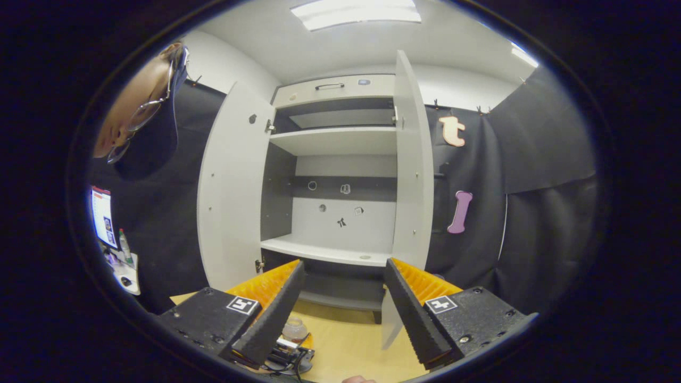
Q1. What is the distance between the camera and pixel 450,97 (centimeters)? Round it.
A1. 102 cm or so.

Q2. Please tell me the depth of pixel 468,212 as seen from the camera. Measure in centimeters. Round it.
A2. Close to 85 cm.

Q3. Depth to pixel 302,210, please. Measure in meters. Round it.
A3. I'd say 0.84 m.

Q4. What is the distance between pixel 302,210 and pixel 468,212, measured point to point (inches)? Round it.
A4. Roughly 39 in in a straight line.

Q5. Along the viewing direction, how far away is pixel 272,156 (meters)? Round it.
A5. The depth is 0.64 m.

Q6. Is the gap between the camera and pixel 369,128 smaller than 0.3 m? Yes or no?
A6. No

